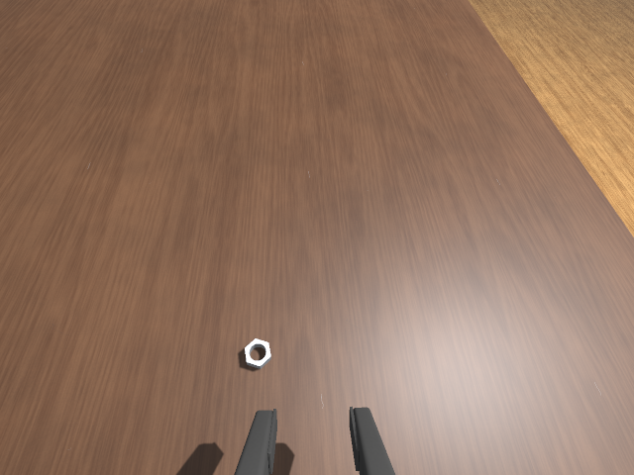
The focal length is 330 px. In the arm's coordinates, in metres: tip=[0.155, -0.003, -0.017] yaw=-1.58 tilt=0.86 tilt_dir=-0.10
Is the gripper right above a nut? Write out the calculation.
Nut: pixel (254, 345)
Spot straight below the gripper: (304, 425)
Gap right in the picture ~ -0.027 m
Gap up in the picture ~ 0.038 m
Picture right, in the arm's axes = (cos(yaw), sin(yaw)) = (cos(-1.58), sin(-1.58)) = (-0.009, -1.000)
Picture up, in the arm's axes = (-sin(yaw), cos(yaw)) = (1.000, -0.009)
Move = gap right * picture right + gap up * picture up = -0.027 * (-0.009, -1.000) + 0.038 * (1.000, -0.009) = (0.038, 0.027) m
Goal = tip + move = (0.155, -0.003) + (0.038, 0.027) = (0.193, 0.024) m
Length of the move = sqrt(0.038**2 + 0.027**2) = 0.047 m
Lined up (within 0.02 m)? 0.047 >= 0.02, so no
